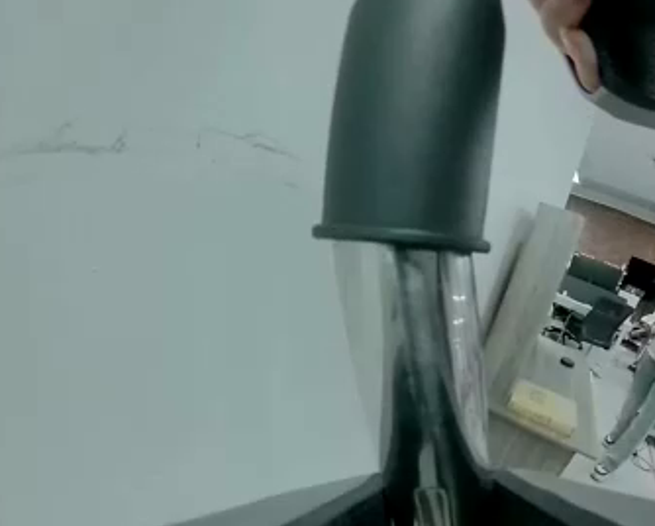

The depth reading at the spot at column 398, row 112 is 0.077 m.
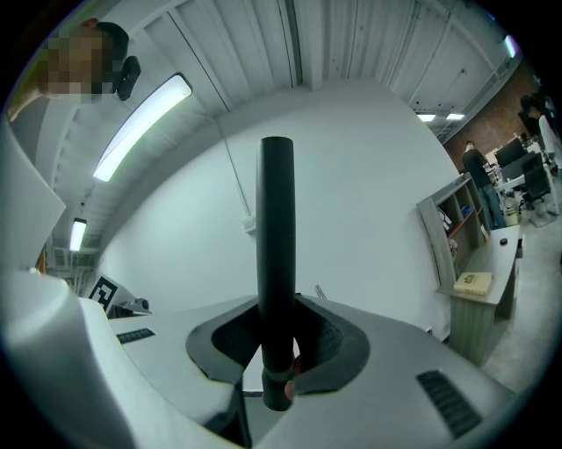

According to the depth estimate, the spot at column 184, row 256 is 0.874 m from the camera.
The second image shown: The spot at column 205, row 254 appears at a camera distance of 0.847 m.
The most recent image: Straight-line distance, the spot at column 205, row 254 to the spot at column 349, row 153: 1.242 m.
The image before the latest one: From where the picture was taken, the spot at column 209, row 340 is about 0.251 m away.
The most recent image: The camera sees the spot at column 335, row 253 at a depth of 0.733 m.
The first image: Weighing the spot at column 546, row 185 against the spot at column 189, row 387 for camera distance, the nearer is the spot at column 189, row 387.
